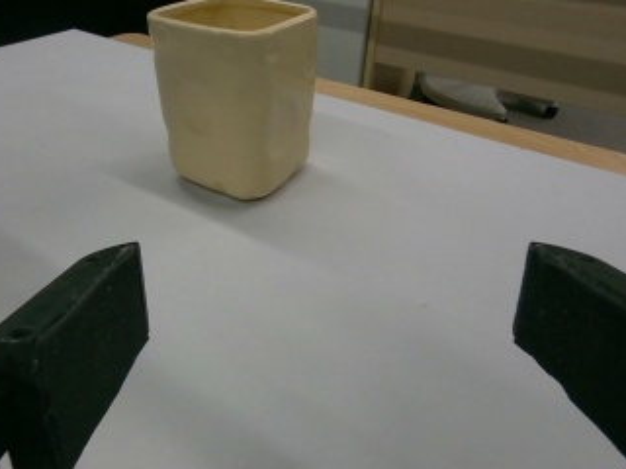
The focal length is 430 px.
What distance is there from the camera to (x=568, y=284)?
0.083 metres

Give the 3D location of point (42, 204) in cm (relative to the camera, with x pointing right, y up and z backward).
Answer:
(-18.3, 2.0, -27.7)

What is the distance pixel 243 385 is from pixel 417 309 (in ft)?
0.324

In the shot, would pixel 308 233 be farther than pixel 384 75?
No

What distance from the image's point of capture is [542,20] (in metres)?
1.179

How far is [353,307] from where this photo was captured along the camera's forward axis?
22.5 cm

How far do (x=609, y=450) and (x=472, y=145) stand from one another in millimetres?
258

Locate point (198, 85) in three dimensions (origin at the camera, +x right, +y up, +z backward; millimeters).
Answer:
(-66, 86, -240)

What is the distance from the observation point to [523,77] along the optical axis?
128.5 cm

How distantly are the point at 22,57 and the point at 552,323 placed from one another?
2.017ft

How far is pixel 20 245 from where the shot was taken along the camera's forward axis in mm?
244

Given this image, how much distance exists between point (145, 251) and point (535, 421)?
215mm

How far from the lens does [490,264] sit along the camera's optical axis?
0.847 ft

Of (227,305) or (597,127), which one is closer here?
(227,305)

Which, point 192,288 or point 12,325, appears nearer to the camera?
point 12,325

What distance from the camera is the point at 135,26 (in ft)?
3.687

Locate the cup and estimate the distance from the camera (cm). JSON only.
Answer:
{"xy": [235, 96], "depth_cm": 23.6}

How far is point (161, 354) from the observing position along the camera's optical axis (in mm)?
195
